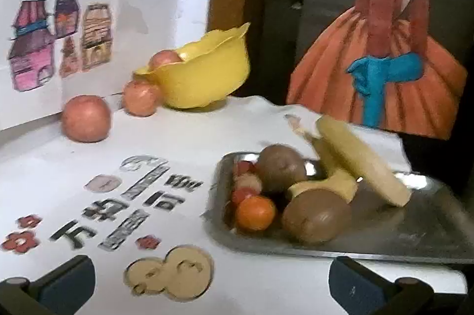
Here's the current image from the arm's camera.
The span of the brown kiwi at (278, 167) from edge to edge is 4.9 centimeters.
The direct distance between the orange dress at (421, 107) and the orange fruit at (257, 212) works out to 96.1 centimeters.
